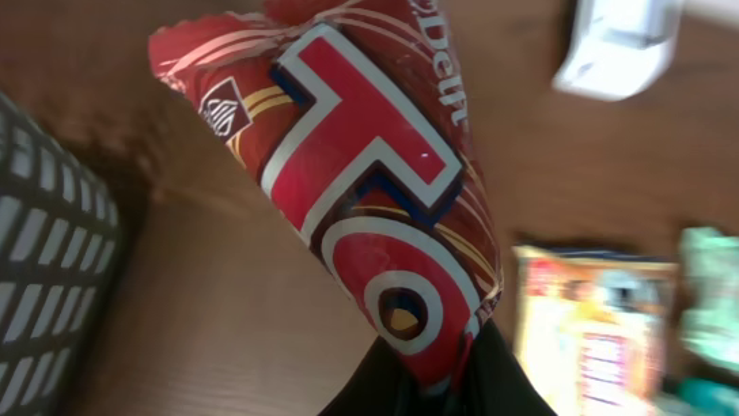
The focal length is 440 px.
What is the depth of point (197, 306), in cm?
33.8
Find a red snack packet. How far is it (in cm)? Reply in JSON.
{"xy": [318, 80], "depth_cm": 7.0}
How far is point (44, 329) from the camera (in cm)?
23.3
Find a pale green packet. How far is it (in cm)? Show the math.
Position in the image: (723, 258)
Edges: (723, 234), (725, 367)
Apparent span = √((725 - 723)² + (367 - 234)²) = 133 px
Physical span ≈ 12.1 cm
Depth = focal length · physical span / apparent span = 440 · 12.1 / 133 = 40.0 cm
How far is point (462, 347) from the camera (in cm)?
6.9
